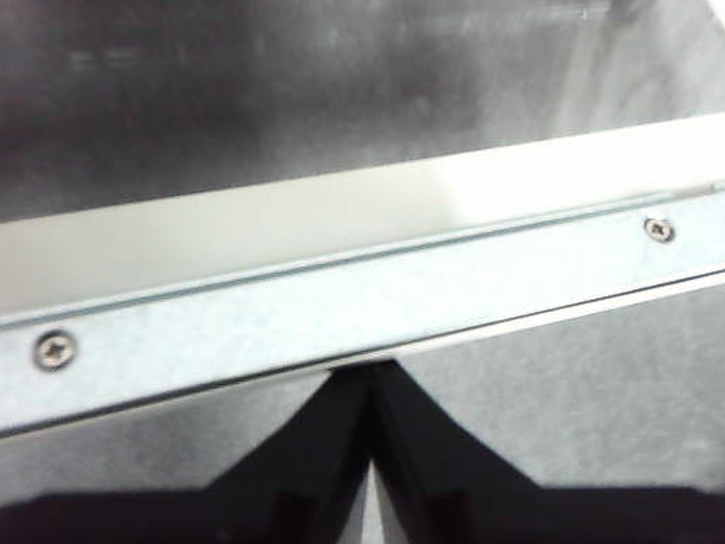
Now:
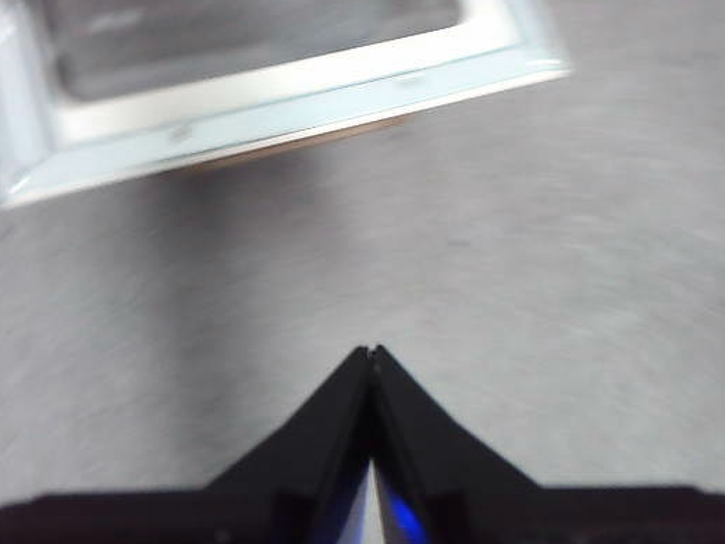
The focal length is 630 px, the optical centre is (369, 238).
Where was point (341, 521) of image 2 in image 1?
on the gripper
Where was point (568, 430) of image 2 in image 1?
out of view
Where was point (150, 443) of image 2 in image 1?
out of view
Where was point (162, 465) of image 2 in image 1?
out of view
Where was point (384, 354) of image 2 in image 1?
on the gripper
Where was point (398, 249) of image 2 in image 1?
hidden
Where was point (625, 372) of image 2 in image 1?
out of view
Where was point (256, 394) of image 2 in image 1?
out of view
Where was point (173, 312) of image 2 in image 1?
out of view
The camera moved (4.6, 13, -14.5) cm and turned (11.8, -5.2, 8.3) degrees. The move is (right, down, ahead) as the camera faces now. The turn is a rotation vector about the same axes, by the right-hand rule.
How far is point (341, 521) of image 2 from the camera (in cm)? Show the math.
Same point in image 1: it moves with the camera, so can't triangulate
Depth by eye ≈ 9.1 cm
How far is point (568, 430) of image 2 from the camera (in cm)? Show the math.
Same point in image 1: out of view, so can't triangulate
Depth by eye ≈ 34.4 cm
